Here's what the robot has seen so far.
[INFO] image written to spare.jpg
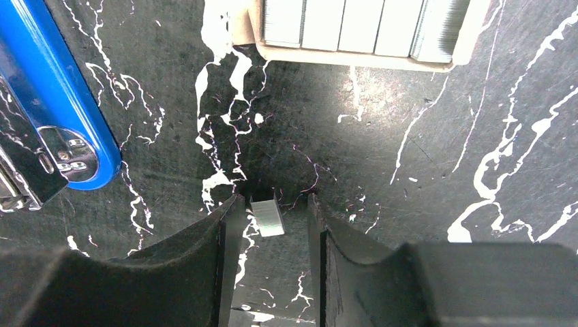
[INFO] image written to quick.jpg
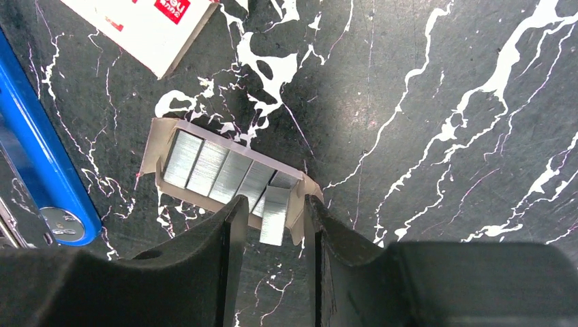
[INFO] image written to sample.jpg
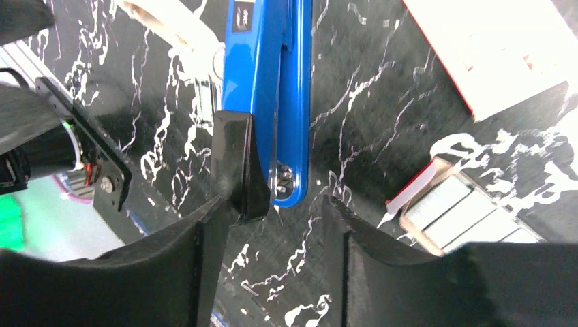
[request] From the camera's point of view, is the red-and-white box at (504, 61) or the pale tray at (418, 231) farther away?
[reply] the pale tray
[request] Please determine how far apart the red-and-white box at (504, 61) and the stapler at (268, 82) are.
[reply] approximately 10.2 centimetres
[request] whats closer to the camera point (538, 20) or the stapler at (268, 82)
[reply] point (538, 20)
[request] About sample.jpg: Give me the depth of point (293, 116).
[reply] approximately 17.9 centimetres
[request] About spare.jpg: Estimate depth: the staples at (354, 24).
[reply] approximately 10.1 centimetres
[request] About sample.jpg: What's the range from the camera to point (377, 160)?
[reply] approximately 17.0 centimetres
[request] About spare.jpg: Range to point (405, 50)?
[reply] approximately 10.4 centimetres
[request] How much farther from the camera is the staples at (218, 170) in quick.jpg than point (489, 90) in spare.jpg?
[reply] 3.5 centimetres
